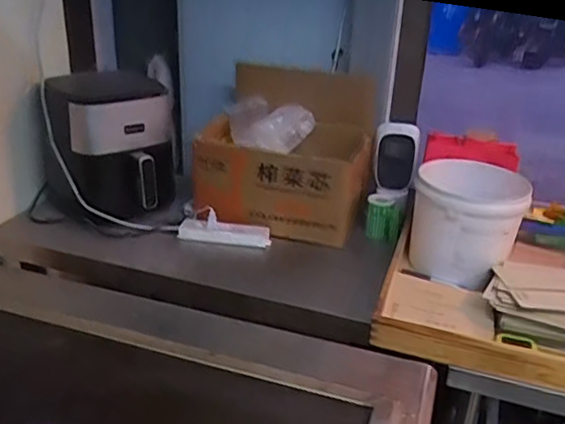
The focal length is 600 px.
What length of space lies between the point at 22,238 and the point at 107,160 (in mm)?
261

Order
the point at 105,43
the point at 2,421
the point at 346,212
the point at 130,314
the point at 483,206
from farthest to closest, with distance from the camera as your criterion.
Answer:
the point at 105,43 → the point at 346,212 → the point at 483,206 → the point at 130,314 → the point at 2,421

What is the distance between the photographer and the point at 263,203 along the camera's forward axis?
4.312 ft

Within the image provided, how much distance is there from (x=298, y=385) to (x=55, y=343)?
312mm

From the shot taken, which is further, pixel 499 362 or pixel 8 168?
pixel 8 168

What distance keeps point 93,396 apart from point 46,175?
847mm

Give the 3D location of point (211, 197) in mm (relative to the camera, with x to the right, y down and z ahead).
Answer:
(-163, -33, 1360)

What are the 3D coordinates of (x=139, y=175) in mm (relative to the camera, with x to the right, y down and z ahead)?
(-319, -81, 1322)

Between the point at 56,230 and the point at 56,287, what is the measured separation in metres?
0.46

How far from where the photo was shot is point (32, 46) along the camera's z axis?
1.31 metres

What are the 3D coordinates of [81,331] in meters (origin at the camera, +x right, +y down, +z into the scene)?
(-0.266, 0.158, 0.783)

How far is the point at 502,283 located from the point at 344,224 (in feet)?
1.18

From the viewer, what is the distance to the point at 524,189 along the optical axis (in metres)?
1.04

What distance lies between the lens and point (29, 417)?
0.65 meters

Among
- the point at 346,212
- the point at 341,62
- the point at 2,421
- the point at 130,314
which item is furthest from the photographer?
the point at 341,62

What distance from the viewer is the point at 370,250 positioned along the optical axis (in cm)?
130.0

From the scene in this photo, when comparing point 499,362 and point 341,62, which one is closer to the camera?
point 499,362

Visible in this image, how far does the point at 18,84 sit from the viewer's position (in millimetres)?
1278

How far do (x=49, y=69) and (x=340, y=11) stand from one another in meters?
0.70

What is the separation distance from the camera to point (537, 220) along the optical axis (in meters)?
1.22

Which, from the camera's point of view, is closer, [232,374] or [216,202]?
[232,374]

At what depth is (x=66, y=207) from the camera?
138.1 cm

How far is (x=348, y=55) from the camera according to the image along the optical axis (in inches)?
55.86
